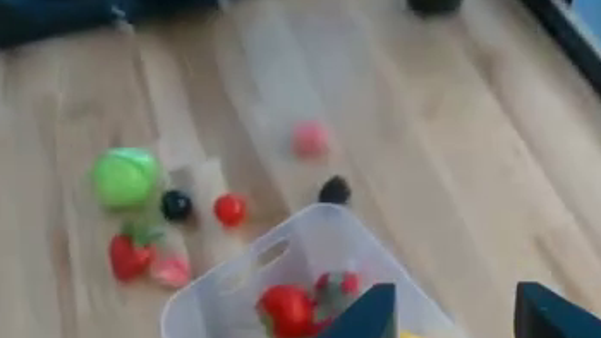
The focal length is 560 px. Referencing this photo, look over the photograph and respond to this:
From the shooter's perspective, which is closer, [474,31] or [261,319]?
[261,319]

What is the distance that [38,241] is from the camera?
50.4 cm

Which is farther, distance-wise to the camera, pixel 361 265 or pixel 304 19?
pixel 304 19

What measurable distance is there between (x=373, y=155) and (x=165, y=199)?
180mm

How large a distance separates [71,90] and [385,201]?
13.26 inches

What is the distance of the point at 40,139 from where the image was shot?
57.1 centimetres

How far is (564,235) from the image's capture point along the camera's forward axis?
43.4 cm

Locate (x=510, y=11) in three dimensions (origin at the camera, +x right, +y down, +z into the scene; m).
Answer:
(0.234, -0.178, 0.605)

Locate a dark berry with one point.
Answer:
(335, 191)

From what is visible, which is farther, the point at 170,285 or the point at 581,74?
the point at 581,74

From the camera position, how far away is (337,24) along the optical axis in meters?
0.622

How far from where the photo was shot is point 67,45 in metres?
0.648

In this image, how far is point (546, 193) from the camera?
460mm

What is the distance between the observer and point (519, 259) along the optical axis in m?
0.427

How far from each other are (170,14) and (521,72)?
0.383 m

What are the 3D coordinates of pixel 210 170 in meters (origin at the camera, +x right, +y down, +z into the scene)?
(-0.077, 0.002, 0.524)

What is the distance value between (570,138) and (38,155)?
48.9 cm

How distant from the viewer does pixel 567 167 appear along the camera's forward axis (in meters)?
0.472
